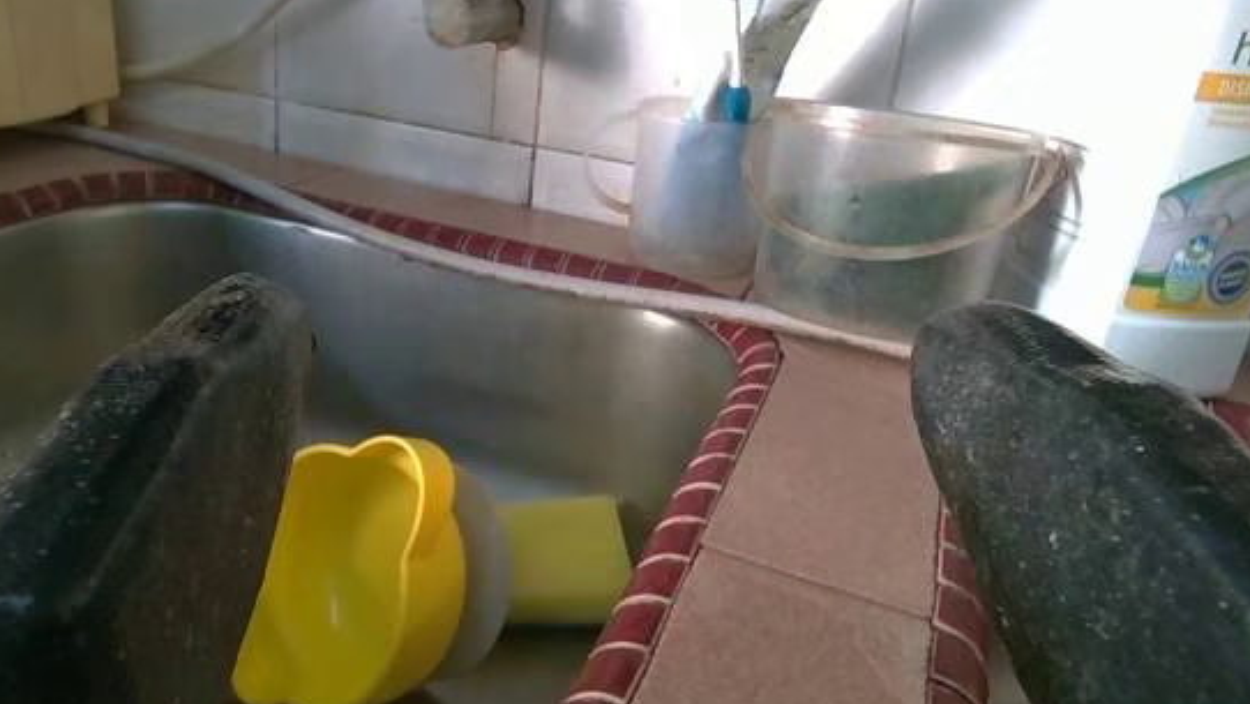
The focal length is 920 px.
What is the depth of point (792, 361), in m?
0.385
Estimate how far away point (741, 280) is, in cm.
45.4
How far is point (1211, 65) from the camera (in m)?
0.330
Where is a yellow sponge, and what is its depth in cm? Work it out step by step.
Location: (570, 557)
Endpoints: (561, 499), (572, 624)
Size in the image = √((572 − 561)² + (624 − 499)²) = 125 px
Physical size ≈ 6.5 cm
Distance from the camera = focal length × physical size ÷ size in the image = 920 × 6.5 ÷ 125 = 47.8 cm
